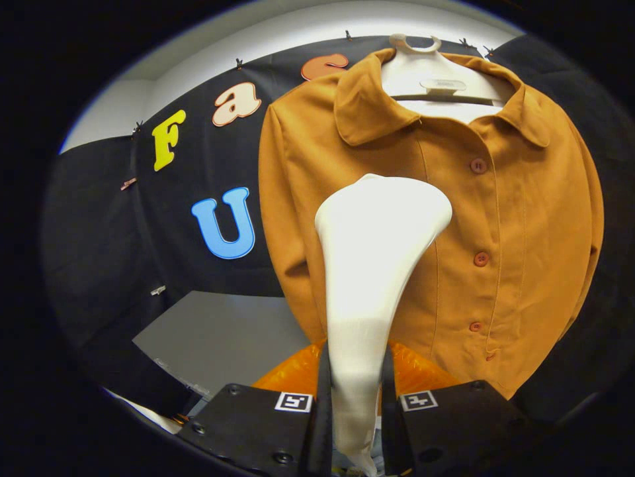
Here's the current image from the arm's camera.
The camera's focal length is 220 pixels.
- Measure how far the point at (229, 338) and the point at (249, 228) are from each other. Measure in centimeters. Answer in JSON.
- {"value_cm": 58.2}
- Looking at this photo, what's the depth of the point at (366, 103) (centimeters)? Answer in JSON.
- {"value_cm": 14.7}
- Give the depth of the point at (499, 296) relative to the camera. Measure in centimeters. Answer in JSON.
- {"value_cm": 16.4}
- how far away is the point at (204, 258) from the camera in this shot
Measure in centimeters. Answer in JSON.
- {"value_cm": 100.4}
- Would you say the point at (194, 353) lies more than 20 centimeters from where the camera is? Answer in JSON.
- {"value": true}
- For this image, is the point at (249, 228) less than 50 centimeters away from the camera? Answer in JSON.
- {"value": false}
